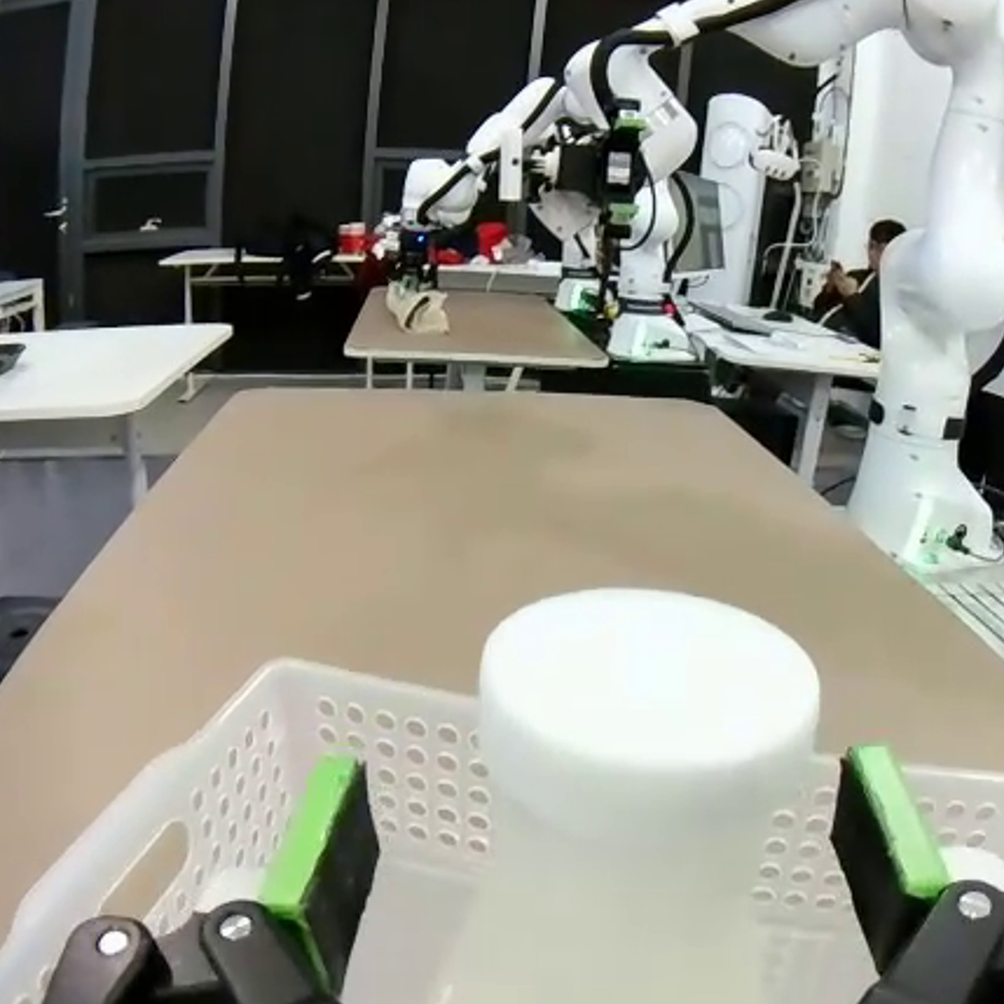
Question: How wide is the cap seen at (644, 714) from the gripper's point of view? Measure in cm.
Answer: 4.9 cm

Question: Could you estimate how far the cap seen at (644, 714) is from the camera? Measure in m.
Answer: 0.117 m

